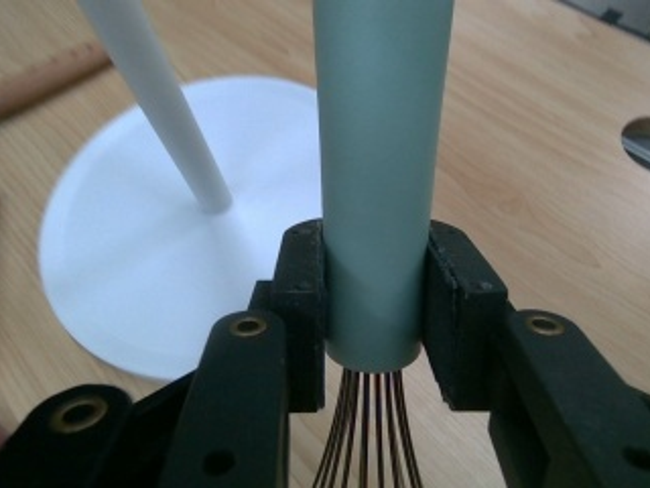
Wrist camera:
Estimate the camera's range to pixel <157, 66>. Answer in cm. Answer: Approximately 17.4 cm.
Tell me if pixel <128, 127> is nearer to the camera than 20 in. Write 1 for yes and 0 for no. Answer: 1
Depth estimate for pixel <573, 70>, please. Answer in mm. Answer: Approximately 311 mm.
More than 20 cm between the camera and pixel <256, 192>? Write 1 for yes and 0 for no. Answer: 1
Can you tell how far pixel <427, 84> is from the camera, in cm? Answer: Approximately 7.4 cm.
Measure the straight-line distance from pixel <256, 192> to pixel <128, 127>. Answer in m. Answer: Approximately 0.106 m.
